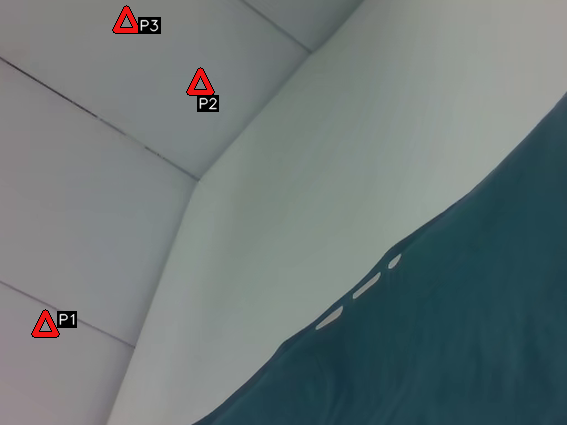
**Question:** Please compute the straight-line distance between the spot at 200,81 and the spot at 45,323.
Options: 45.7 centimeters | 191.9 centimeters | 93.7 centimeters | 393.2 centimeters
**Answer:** 45.7 centimeters

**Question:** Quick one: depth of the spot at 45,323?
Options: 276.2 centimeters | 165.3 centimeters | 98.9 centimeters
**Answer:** 98.9 centimeters

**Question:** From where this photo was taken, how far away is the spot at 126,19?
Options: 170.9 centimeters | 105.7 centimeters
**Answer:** 105.7 centimeters

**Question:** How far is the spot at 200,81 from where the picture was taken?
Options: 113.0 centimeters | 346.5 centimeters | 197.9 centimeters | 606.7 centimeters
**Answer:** 113.0 centimeters

